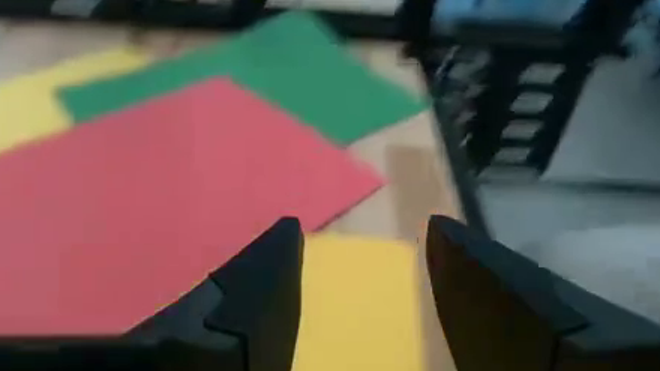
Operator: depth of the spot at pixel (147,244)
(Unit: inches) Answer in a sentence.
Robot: The camera is separated from the spot at pixel (147,244) by 13.2 in.
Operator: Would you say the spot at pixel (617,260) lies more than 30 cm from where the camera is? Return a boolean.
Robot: true
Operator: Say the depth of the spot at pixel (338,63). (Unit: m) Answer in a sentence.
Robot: The depth of the spot at pixel (338,63) is 0.553 m.
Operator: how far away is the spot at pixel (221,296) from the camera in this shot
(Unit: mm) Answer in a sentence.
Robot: The depth of the spot at pixel (221,296) is 68 mm.
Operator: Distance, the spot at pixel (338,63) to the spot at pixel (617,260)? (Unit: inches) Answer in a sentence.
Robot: The real-world distance between the spot at pixel (338,63) and the spot at pixel (617,260) is approximately 14.9 in.
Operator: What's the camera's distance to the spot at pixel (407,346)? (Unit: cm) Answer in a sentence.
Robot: The spot at pixel (407,346) sits 29.6 cm from the camera.
